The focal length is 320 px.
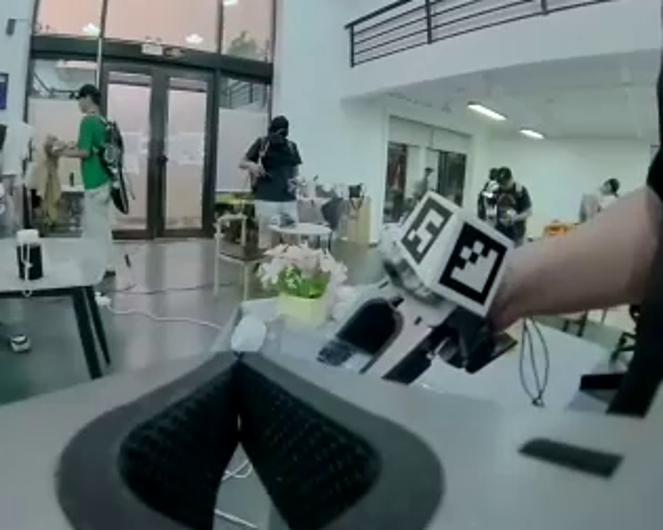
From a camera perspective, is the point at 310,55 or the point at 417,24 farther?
the point at 310,55

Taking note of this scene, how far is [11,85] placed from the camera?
6.475ft

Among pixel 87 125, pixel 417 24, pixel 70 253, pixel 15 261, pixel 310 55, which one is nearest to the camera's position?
pixel 15 261

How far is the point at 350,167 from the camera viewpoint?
5.325 m

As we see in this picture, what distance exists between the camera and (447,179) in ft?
22.858

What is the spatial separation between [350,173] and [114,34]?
4.218m

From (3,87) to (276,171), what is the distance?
3330mm

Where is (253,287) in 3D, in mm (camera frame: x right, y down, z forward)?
(-717, 222, 2989)

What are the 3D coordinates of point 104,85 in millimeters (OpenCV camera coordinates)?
(-2754, -2207, 2859)

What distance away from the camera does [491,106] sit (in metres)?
4.818

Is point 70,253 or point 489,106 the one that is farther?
point 489,106

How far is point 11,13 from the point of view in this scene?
165.1 cm

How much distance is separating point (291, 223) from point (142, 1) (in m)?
3.755

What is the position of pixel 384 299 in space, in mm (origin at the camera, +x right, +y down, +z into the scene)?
(53, 35, 338)

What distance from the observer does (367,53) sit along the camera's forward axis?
4.434 meters

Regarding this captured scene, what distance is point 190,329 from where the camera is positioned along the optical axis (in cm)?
206.6

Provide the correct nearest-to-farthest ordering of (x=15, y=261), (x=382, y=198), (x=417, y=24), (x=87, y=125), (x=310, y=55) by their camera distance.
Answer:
(x=15, y=261)
(x=87, y=125)
(x=417, y=24)
(x=310, y=55)
(x=382, y=198)

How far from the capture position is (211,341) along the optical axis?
1.992m

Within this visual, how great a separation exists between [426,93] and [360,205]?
1.998m

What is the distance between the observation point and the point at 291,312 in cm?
80.1

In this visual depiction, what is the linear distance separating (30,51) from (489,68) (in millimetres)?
5451

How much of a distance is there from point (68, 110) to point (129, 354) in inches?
129.67

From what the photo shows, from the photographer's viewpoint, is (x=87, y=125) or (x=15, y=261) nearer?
(x=15, y=261)
